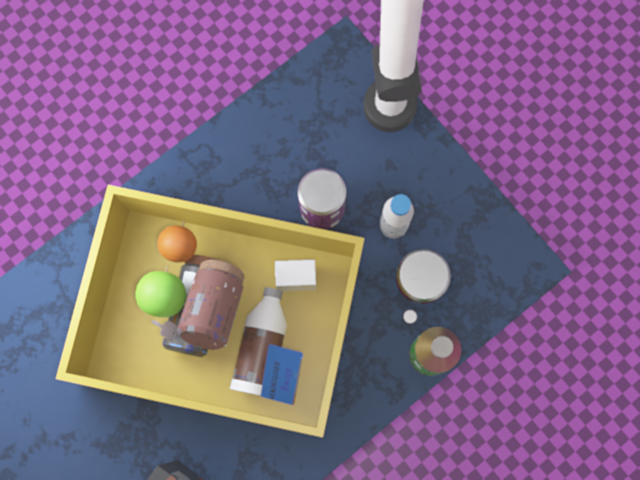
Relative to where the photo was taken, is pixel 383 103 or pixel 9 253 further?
pixel 9 253

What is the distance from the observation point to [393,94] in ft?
4.41

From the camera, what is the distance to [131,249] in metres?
1.47

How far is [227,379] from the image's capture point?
142.2 centimetres

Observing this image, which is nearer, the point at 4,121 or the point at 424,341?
the point at 424,341

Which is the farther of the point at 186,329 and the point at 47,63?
the point at 47,63

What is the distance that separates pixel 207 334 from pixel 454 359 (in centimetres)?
36.2

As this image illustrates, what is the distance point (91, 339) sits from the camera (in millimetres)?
1410

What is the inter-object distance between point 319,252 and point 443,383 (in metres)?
0.78

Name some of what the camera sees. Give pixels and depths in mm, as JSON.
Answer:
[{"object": "can", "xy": [322, 198], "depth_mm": 1369}]

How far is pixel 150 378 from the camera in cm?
142.3

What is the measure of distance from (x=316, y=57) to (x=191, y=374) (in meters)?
0.57

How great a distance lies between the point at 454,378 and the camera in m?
2.11

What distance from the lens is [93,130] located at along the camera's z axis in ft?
7.35

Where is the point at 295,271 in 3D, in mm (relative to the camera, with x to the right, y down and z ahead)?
(-38, 49, 1393)

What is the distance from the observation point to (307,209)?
1369 millimetres

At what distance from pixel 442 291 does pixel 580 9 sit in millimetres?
1205

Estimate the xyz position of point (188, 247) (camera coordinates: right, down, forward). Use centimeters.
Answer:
(-20.1, 1.1, 136.2)
